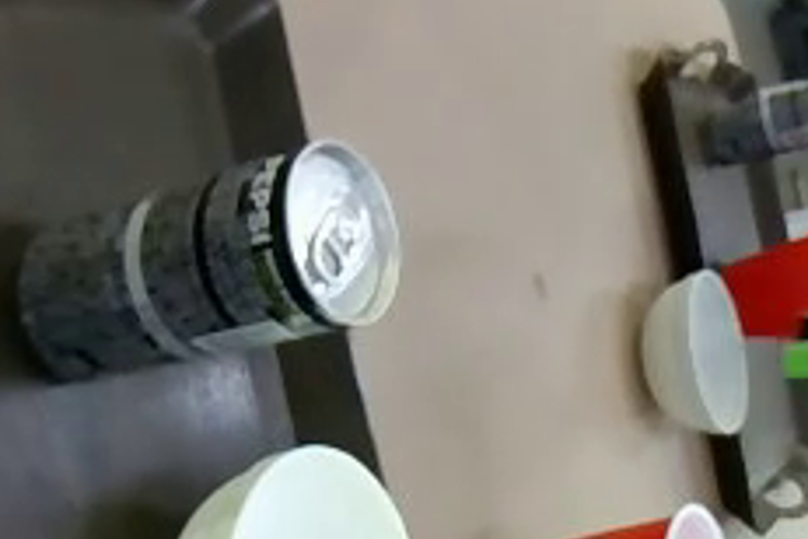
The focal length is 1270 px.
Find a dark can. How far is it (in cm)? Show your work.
Pixel: (208, 264)
Edges: (186, 188), (226, 351)
Apparent size = √((226 − 186)² + (351 − 188)²) = 168 px
Real size ≈ 4.8 cm
Depth = focal length × real size ÷ apparent size = 1270 × 4.8 ÷ 168 = 36.3 cm
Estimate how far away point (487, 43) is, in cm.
71.2
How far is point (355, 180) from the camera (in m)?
0.347
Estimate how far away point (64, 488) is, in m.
0.398
